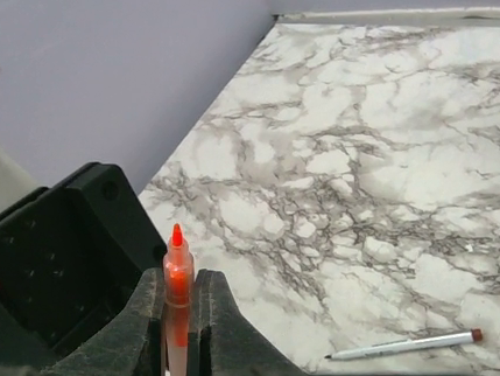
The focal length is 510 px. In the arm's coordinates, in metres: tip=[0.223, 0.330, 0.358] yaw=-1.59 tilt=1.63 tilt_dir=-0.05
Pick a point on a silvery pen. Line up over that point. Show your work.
Silvery pen: pixel (406, 343)
Spot straight below the gripper: (187, 280)
Gap right in the picture ≈ 0.029 m
Gap up in the picture ≈ 0.133 m (as if seen from straight overhead; perspective puts the point's pixel below the landing spot)
Picture right, in the arm's axes = (cos(yaw), sin(yaw)) = (cos(-1.59), sin(-1.59)) = (-0.019, -1.000)
Picture up, in the arm's axes = (-sin(yaw), cos(yaw)) = (1.000, -0.019)
Move = gap right × picture right + gap up × picture up = 0.029 × (-0.019, -1.000) + 0.133 × (1.000, -0.019) = (0.132, -0.032) m
Goal = tip + move = (0.223, 0.330) + (0.132, -0.032) = (0.355, 0.298) m
Distance to move = √(0.132² + (-0.032)²) = 0.136 m
Lined up already (within 0.02 m)? 0.136 ≥ 0.02, so no
